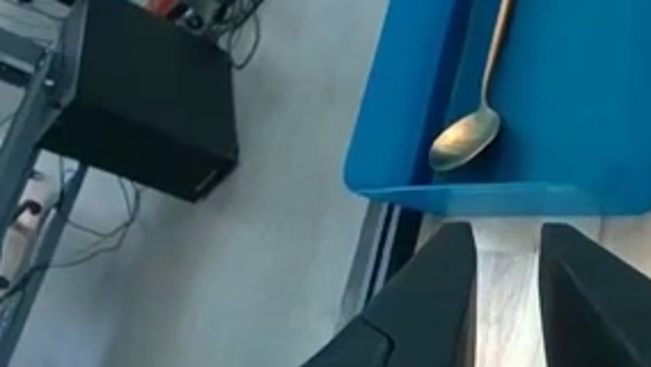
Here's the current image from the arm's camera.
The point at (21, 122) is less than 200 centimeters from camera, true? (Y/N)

N

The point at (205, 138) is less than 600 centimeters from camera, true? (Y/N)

Y

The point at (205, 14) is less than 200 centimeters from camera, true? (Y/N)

N

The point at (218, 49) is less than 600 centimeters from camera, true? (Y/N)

Y

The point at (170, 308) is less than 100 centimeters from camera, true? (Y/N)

N

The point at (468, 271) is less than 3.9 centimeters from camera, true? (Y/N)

N

